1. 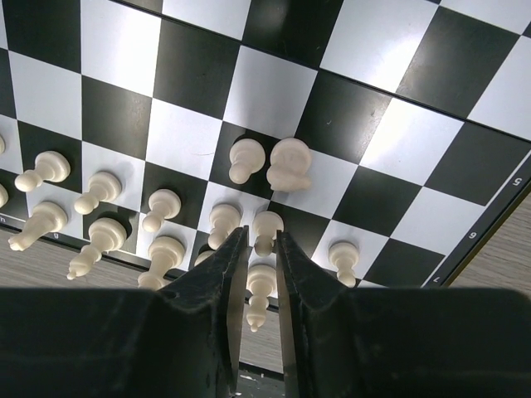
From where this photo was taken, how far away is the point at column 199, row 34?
The point at column 199, row 34 sits 12.4 cm from the camera.
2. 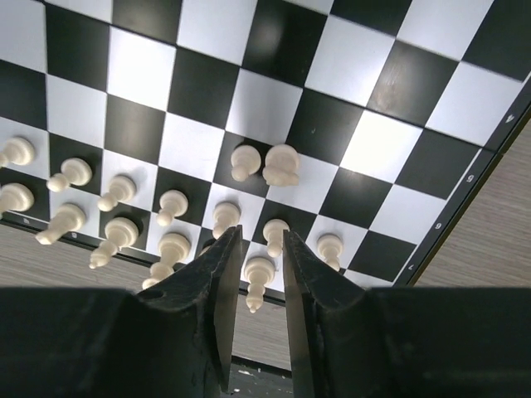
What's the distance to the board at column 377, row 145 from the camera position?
The board at column 377, row 145 appears at a camera distance of 16.6 cm.
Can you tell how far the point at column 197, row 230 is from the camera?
In this image, the depth of the point at column 197, row 230 is roughly 19.9 cm.
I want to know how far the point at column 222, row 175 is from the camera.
From the lens, the point at column 222, row 175 is about 18.0 cm away.
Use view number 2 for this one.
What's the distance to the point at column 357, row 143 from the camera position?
The range from the camera to the point at column 357, row 143 is 16.6 cm.
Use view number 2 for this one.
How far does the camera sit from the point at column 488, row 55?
The point at column 488, row 55 is at a depth of 14.3 cm.
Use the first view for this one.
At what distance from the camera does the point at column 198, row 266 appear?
Along the camera's viewing axis, the point at column 198, row 266 is 9.9 cm out.
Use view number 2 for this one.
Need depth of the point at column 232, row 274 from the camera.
The point at column 232, row 274 has a depth from the camera of 12.3 cm.
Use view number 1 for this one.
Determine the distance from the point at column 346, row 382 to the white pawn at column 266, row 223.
From the point at column 346, row 382 to the white pawn at column 266, row 223 it is 12.1 cm.
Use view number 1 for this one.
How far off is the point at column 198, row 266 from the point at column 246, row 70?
The distance of the point at column 246, row 70 from the point at column 198, row 266 is about 7.9 cm.
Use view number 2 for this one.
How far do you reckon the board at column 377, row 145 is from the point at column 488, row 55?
From the board at column 377, row 145 to the point at column 488, row 55 it is 6.0 cm.
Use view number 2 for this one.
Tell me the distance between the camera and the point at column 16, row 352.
The point at column 16, row 352 sits 3.0 cm from the camera.
